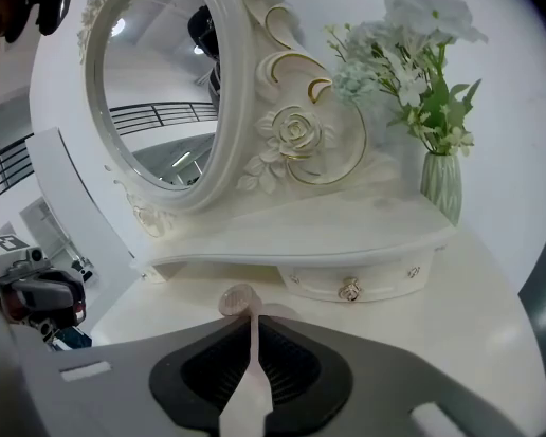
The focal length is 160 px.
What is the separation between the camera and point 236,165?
253mm

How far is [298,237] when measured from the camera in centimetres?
17.5

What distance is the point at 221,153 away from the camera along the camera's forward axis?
0.243 meters

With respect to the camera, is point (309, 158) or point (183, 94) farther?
point (183, 94)

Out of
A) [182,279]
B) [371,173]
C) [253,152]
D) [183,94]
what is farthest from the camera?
[183,94]

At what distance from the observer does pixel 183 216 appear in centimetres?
37.8

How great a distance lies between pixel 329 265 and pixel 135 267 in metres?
0.560

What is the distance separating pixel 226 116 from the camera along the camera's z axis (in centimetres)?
20.8

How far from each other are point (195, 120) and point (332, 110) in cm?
582.4

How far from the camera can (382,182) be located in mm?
192

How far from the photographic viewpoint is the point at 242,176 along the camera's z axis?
0.270 meters

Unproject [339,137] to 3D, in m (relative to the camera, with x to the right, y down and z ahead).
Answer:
(0.085, -0.105, 0.191)

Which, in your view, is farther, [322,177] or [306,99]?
[322,177]

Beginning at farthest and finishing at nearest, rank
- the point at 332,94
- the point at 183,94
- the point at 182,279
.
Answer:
the point at 183,94 → the point at 182,279 → the point at 332,94

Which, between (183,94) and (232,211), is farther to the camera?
(183,94)

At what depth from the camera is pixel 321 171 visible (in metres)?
0.219

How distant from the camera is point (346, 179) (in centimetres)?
21.2

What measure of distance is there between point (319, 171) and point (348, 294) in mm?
160

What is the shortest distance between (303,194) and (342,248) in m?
0.130

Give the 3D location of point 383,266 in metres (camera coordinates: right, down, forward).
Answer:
(0.103, 0.042, 0.130)

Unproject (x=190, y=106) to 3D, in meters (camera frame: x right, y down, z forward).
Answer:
(-2.493, -3.640, 4.192)

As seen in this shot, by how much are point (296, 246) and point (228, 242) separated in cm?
11.7

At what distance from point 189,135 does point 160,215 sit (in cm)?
492.8
